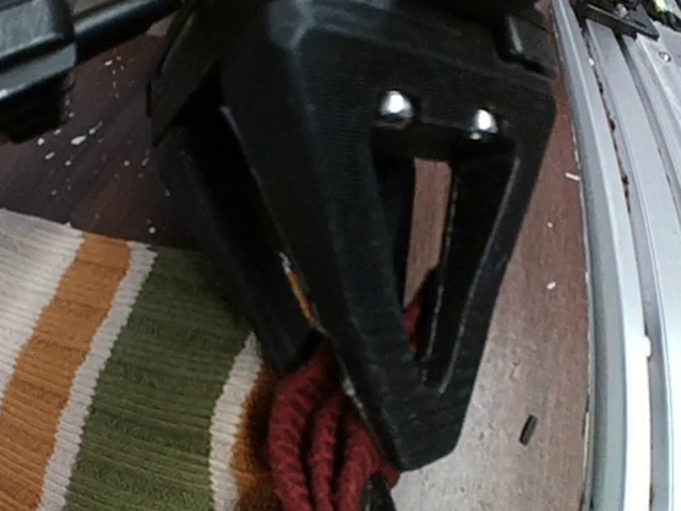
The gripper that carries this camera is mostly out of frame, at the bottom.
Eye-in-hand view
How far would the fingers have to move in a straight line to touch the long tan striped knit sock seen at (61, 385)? around 70 mm
